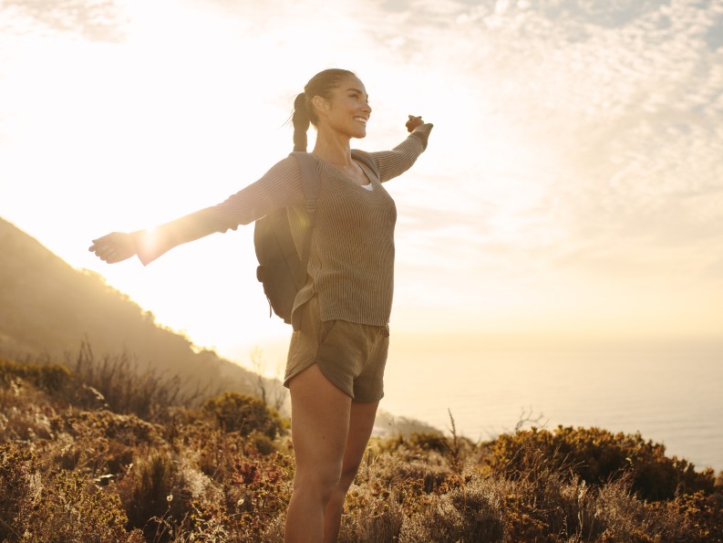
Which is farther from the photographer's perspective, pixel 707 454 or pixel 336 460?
pixel 707 454

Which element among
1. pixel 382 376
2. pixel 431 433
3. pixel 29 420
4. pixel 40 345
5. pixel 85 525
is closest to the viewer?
pixel 382 376

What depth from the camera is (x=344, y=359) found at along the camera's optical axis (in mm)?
2197

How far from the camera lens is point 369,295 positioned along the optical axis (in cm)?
233

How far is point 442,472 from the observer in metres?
5.46

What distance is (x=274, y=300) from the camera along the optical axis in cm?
247

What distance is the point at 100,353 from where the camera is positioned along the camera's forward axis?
37111 mm

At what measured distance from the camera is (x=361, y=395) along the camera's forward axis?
2454 millimetres

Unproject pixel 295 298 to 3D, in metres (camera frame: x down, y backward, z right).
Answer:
(0.10, -2.34, -0.25)

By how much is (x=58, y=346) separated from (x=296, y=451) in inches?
1506

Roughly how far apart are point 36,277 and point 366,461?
44123mm

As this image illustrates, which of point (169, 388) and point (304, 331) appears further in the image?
point (169, 388)

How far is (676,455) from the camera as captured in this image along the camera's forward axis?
19.8ft

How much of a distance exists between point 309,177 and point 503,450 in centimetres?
418

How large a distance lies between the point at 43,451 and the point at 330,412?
372 centimetres

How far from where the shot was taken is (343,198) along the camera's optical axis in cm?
234

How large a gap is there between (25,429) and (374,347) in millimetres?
5002

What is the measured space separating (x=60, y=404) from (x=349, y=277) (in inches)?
277

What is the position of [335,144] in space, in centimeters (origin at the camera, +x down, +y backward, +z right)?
(-54, -262, -11)

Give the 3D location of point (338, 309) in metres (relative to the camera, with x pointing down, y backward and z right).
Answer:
(0.14, -2.22, -0.08)

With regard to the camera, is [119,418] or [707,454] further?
[707,454]

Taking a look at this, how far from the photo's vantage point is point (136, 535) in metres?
3.23

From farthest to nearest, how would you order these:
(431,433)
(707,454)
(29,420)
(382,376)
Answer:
(707,454)
(431,433)
(29,420)
(382,376)
